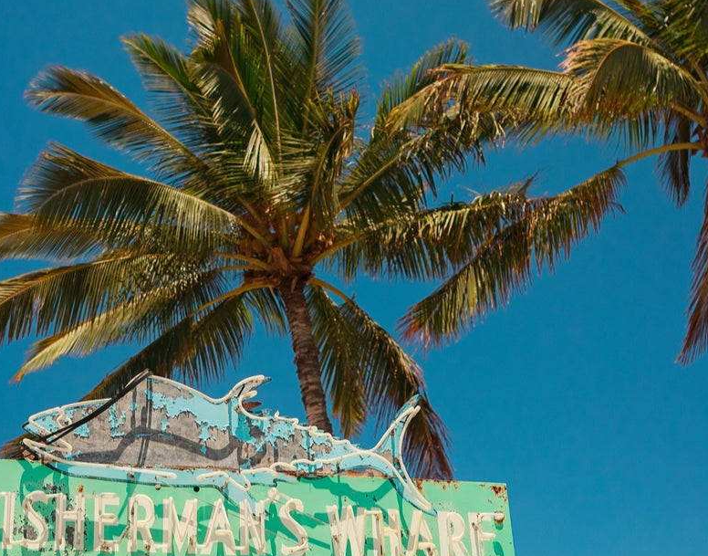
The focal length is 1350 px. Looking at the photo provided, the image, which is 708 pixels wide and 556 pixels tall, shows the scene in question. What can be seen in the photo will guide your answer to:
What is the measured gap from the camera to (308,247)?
1792 cm

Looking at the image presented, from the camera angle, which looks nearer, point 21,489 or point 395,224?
point 21,489

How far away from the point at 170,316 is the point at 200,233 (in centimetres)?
201

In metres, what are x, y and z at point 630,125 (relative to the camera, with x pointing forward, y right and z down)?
(17.06, 3.49, -1.92)

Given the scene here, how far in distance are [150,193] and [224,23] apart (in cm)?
302

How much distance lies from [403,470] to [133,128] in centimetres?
851

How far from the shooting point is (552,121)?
55.5ft

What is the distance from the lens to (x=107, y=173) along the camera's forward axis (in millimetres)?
16631

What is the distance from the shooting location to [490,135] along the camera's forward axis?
17.3 m

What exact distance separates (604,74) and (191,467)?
7464mm

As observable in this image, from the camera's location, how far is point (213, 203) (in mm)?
18036

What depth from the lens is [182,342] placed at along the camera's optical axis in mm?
18678

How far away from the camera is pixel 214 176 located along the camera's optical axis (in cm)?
1802

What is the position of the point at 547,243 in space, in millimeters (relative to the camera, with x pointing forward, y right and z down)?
(17258, 2475, -443)

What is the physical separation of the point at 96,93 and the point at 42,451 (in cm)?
837

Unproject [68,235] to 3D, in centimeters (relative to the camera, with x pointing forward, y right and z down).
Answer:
(1760, -370, -56)

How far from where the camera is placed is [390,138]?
58.2 feet

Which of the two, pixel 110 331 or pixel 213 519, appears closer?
pixel 213 519

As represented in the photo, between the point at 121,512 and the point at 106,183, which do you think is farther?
the point at 106,183

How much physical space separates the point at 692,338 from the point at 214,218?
626 centimetres

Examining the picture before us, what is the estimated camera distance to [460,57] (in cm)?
1838
